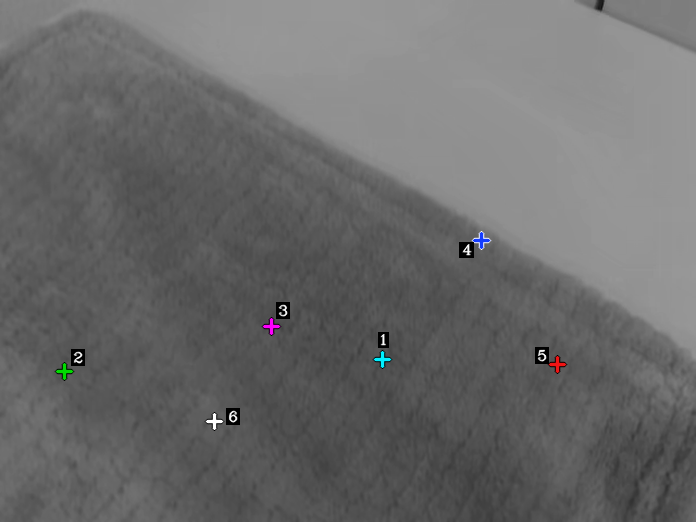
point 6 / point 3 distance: 37 mm
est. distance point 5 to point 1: 57 mm
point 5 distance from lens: 217 mm
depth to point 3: 232 mm
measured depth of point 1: 223 mm
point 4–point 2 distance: 154 mm
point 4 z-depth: 243 mm
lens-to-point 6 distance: 216 mm
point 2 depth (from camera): 230 mm
